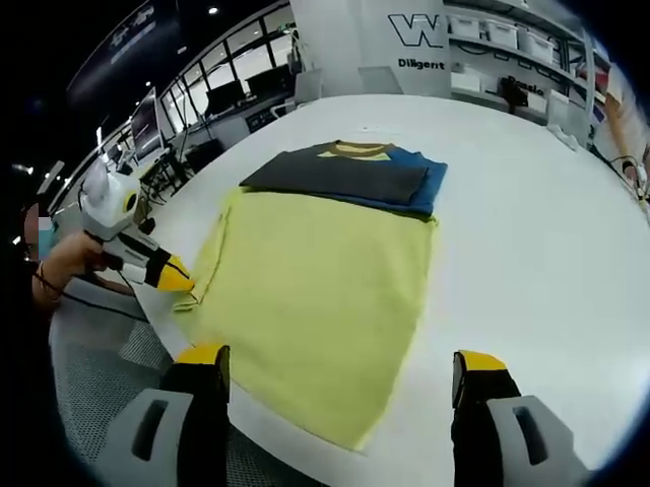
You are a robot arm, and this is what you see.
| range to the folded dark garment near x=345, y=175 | 31.5 centimetres. |
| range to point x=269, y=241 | 25.7 centimetres. |
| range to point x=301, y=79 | 168.2 centimetres. |
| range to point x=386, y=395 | 12.7 centimetres. |
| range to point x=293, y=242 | 24.7 centimetres. |
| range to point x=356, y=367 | 14.6 centimetres. |
